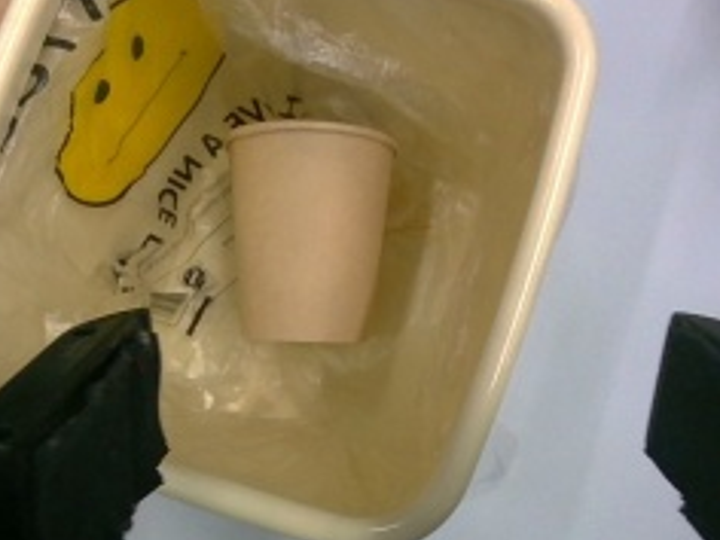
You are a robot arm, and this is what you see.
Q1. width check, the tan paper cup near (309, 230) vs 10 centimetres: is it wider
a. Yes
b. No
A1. b

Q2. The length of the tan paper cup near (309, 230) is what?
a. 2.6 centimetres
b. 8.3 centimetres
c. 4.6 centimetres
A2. b

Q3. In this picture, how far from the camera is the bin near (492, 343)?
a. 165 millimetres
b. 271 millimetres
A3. a

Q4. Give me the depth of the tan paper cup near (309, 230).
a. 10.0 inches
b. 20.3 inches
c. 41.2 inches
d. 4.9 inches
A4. a

